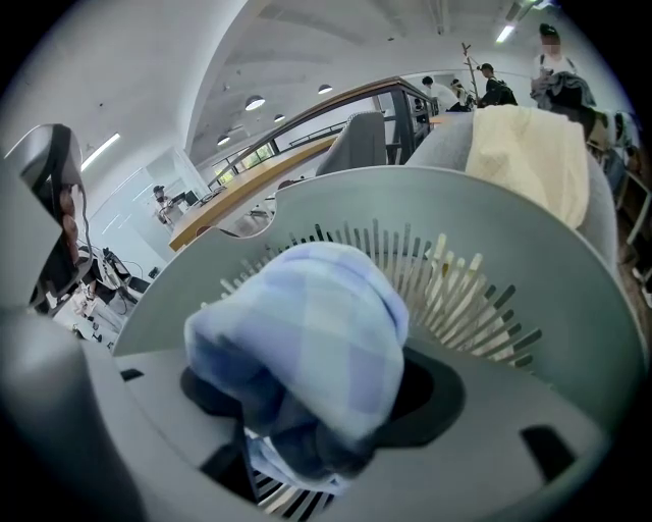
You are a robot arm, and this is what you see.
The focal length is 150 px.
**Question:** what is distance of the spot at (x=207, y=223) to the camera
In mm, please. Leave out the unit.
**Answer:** 316

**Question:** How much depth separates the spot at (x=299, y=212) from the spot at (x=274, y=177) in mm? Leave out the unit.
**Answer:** 234

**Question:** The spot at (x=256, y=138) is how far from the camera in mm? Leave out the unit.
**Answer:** 5285

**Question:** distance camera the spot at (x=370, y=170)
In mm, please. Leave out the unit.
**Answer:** 135

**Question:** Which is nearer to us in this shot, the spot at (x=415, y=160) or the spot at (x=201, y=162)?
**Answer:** spot at (x=415, y=160)

